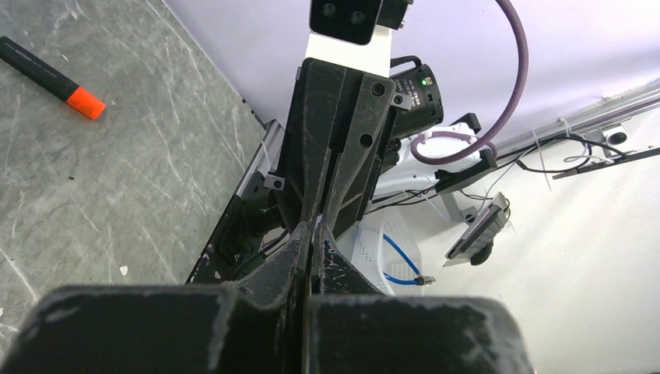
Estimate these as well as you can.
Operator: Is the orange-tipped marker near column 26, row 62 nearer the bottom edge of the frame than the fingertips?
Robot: no
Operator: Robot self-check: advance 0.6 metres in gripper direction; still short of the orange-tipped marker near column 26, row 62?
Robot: no
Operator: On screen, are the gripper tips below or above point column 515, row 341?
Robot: above
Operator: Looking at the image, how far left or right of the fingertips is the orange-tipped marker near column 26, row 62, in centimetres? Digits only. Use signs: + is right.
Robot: -31.2
